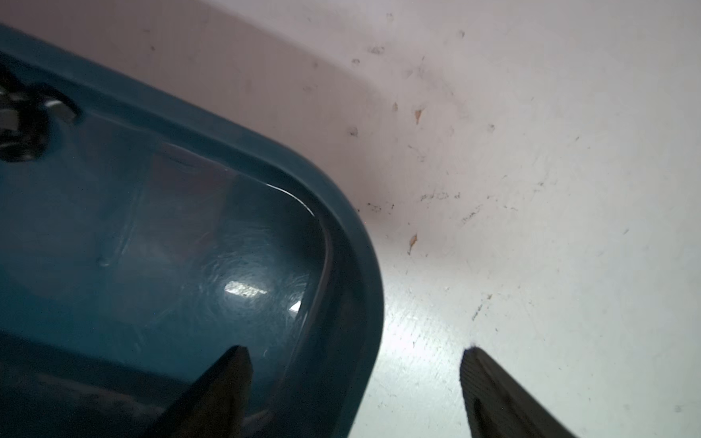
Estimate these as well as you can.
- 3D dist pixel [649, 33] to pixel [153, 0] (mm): 246
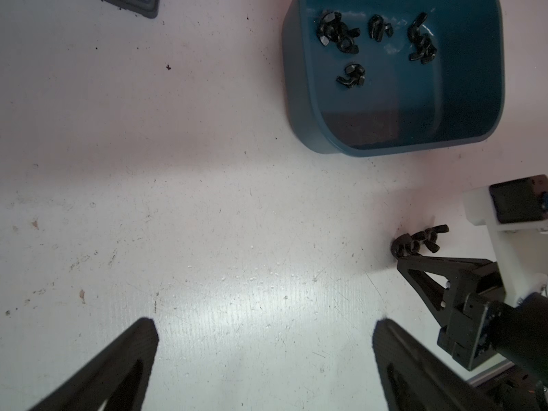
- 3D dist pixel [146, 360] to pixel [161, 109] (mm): 179
